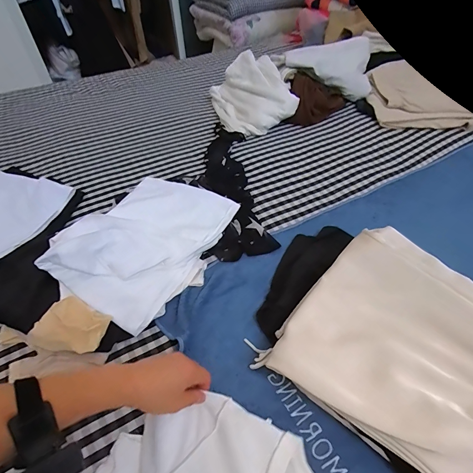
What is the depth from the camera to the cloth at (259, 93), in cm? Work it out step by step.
Edges: (238, 55), (284, 120)
Actual span across the view: about 25.7 cm
Span in the image = sqrt((284 - 238)^2 + (120 - 55)^2) = 80 px
Focal length: about 320 px
Distance from the camera = focal length * actual span / span in the image = 320 * 25.7 / 80 = 102.8 cm
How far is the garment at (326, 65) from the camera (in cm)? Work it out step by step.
Edges: (284, 55), (370, 55)
Actual span across the view: about 30.5 cm
Span in the image = 370 - 284 = 86 px
Distance from the camera = focal length * actual span / span in the image = 320 * 30.5 / 86 = 113.5 cm
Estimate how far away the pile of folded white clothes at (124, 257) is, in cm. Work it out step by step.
Edges: (80, 298), (214, 192)
Actual span across the view: about 34.1 cm
Span in the image = sqrt((214 - 80)^2 + (298 - 192)^2) = 171 px
Distance from the camera = focal length * actual span / span in the image = 320 * 34.1 / 171 = 63.8 cm
